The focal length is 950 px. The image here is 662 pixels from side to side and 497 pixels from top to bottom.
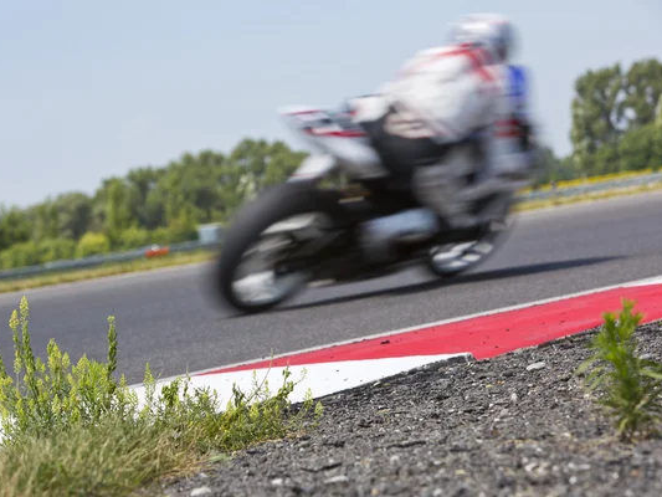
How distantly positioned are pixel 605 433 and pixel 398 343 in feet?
7.12

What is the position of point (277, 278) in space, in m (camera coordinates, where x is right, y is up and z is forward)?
(-0.35, -0.20, 6.23)

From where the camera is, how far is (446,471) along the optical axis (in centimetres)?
224

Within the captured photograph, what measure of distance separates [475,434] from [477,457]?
30cm

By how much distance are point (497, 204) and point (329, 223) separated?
133 cm

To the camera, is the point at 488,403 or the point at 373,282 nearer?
the point at 488,403

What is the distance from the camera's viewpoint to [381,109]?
6.24 m

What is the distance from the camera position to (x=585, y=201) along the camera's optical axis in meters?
20.0

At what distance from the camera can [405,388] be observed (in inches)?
139

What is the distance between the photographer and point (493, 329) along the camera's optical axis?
14.8 ft

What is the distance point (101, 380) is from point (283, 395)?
0.58 meters

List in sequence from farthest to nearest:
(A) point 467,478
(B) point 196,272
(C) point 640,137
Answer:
(C) point 640,137 > (B) point 196,272 > (A) point 467,478

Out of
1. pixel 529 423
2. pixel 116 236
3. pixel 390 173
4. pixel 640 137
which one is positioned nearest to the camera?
pixel 529 423

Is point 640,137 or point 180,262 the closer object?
point 180,262

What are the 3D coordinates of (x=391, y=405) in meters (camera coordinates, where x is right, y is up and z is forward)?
(0.21, -0.54, 3.30)

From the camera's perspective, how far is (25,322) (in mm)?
2913

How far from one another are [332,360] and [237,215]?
1968 mm

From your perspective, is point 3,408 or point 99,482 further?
point 3,408

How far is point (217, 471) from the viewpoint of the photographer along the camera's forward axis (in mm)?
2581

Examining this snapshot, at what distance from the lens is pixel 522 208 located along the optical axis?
19.0 metres

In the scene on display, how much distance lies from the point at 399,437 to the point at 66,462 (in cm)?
92

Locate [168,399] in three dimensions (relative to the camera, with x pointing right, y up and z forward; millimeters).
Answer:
(-510, -473, 2969)

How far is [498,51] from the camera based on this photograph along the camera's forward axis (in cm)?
664
